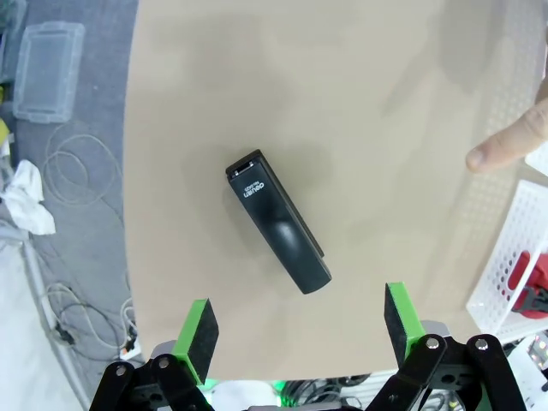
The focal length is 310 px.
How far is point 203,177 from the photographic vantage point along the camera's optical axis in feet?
0.831

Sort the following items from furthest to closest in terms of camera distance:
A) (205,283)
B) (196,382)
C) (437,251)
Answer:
1. (437,251)
2. (205,283)
3. (196,382)

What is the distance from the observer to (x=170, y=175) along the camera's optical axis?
249 millimetres

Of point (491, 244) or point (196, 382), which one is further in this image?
point (491, 244)

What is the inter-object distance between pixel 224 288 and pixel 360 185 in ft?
0.539

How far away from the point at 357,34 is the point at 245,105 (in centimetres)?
11.0

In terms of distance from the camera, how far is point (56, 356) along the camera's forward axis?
1.350m

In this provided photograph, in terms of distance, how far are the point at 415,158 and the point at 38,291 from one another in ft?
5.600

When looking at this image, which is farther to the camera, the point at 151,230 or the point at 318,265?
the point at 151,230

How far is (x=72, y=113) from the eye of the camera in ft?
3.196

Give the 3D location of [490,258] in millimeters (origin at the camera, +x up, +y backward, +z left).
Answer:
(-62, -338, -283)

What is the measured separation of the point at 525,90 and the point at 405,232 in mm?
224

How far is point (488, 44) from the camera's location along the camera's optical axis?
227mm

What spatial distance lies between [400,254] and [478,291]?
158 millimetres

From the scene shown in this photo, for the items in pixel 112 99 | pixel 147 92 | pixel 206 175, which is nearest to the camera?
pixel 147 92

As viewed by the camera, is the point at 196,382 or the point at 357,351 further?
the point at 357,351

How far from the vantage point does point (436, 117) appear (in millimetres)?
255

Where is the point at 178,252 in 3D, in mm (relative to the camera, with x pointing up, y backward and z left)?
(-38, -278, 90)

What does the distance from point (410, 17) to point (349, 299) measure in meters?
0.290

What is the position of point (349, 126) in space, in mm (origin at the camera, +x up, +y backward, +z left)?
(71, -251, -63)

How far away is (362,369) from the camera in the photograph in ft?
1.280

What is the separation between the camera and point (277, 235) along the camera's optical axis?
232 millimetres

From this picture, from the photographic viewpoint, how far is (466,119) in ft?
0.849
